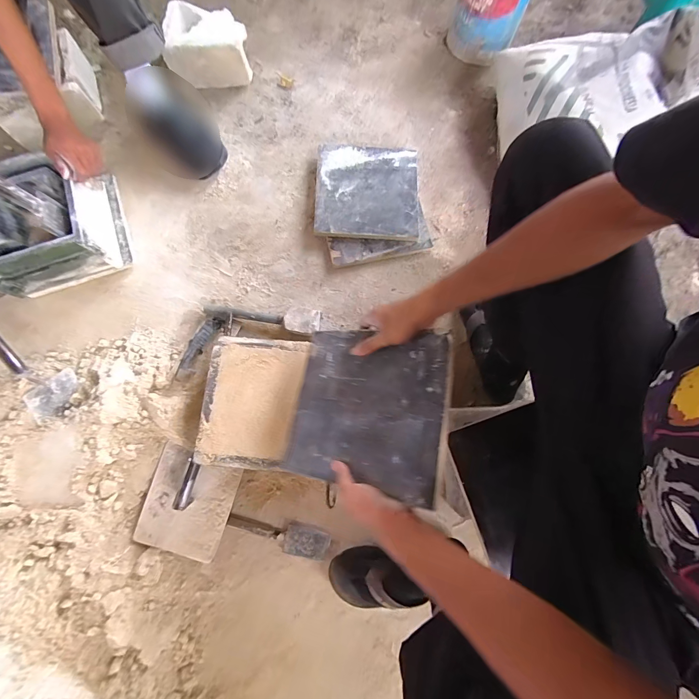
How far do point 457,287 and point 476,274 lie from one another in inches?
1.09

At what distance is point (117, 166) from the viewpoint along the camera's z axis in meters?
0.80

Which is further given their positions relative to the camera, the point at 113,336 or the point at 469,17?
the point at 469,17

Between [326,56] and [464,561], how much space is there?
1.13 metres

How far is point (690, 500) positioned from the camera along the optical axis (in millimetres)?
218

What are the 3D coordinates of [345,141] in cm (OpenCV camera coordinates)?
(-1.0, -53.0, 84.1)

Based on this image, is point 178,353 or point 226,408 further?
point 178,353

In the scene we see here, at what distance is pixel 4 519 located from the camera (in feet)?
2.11

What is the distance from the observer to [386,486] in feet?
1.41

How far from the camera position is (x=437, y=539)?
0.37 metres

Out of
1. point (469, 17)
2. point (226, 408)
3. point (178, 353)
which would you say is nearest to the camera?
point (226, 408)

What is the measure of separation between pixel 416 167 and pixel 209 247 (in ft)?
1.78

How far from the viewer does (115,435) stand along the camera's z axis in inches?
26.04

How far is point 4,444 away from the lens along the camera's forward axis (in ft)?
2.15

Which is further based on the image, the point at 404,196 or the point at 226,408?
the point at 404,196

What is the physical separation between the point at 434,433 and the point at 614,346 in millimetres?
278

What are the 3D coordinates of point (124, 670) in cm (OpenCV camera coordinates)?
(-41.7, 59.3, 61.3)

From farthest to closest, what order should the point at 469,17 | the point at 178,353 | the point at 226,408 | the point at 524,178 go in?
the point at 469,17 > the point at 178,353 > the point at 226,408 > the point at 524,178

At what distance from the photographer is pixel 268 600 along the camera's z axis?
2.175 feet

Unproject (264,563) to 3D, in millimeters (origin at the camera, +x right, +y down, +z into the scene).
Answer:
(-172, 436, 675)

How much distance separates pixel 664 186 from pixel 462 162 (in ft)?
2.34

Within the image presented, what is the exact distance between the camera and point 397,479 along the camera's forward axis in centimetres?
42.6

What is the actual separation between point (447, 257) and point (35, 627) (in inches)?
43.07
